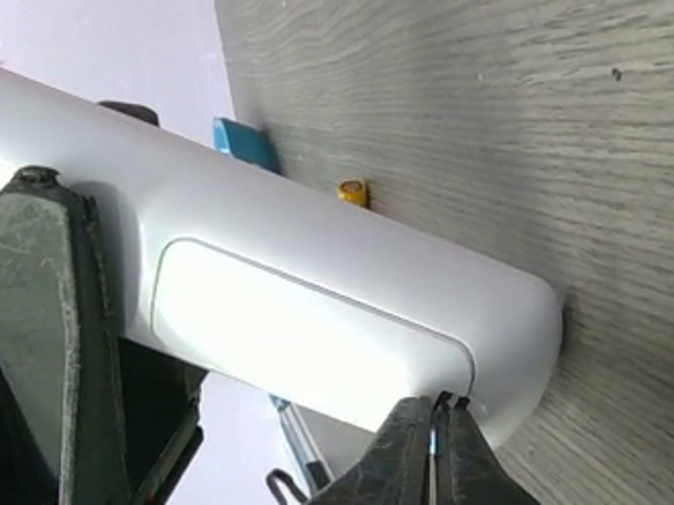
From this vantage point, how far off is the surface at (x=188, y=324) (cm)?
about 15 cm
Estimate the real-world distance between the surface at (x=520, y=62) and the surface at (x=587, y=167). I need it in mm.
about 30 mm
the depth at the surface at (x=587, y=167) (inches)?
about 5 in
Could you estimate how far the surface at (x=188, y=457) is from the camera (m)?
about 0.21 m
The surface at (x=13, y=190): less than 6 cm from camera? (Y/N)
N
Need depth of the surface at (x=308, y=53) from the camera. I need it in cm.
about 34 cm
